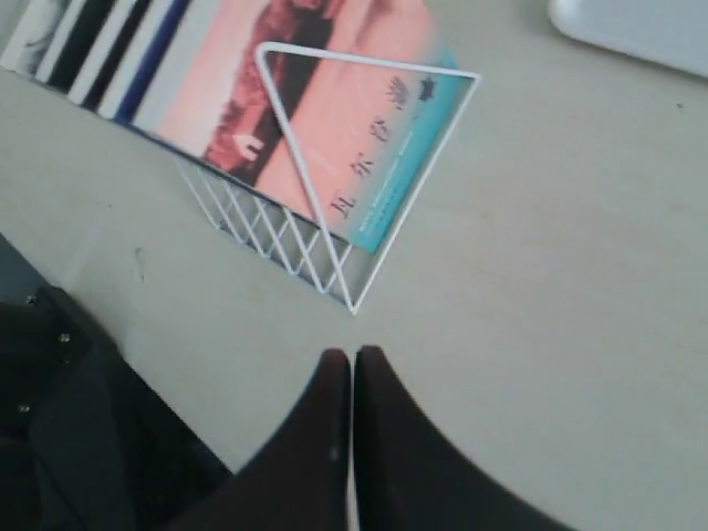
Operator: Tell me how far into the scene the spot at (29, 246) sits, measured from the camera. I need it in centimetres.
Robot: 60.4 centimetres.
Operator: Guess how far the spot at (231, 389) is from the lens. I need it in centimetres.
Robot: 41.7 centimetres.
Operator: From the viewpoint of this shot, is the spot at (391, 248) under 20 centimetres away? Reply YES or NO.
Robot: NO.
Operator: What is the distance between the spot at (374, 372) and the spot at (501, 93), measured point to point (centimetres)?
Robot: 32.5 centimetres.
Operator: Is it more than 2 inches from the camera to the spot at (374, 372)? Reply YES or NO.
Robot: YES.
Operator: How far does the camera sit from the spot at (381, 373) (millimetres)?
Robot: 102 millimetres.
